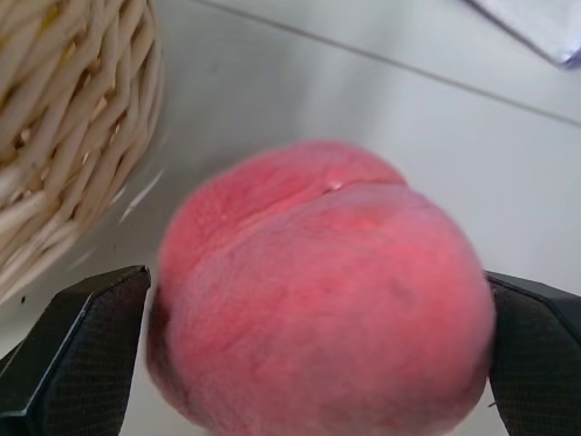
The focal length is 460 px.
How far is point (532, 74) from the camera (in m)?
0.200
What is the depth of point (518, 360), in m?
0.076
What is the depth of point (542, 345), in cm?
7.1
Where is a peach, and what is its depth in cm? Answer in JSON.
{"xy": [319, 300], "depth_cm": 7.0}
